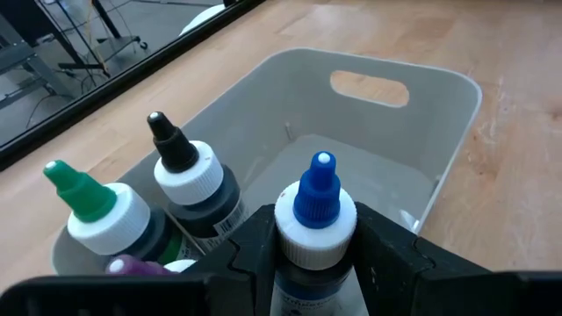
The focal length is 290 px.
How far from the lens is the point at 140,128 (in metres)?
0.34

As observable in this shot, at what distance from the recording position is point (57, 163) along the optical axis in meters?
0.10

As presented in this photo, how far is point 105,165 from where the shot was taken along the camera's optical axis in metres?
0.30

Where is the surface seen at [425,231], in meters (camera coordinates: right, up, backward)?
(0.091, -0.045, -0.181)

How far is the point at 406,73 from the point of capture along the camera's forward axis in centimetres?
16.8

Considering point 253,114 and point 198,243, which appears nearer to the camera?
point 198,243

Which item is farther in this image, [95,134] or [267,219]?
[95,134]

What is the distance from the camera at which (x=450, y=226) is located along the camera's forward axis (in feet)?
0.59

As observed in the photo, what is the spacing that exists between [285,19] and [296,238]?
454 millimetres

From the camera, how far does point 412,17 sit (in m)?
0.38

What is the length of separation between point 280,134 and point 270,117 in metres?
0.02

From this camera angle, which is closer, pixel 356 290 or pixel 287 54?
pixel 356 290

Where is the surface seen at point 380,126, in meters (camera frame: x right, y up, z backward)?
(0.071, 0.025, -0.207)

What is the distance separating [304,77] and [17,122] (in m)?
3.00

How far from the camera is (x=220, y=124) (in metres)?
0.20

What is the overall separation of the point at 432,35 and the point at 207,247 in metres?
0.35

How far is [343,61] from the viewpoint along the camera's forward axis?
0.623ft

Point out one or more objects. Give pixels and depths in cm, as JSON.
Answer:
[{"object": "green-tipped bottle", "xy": [101, 211], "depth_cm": 10.8}, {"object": "blue-tipped bottle", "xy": [316, 220], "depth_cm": 8.5}]
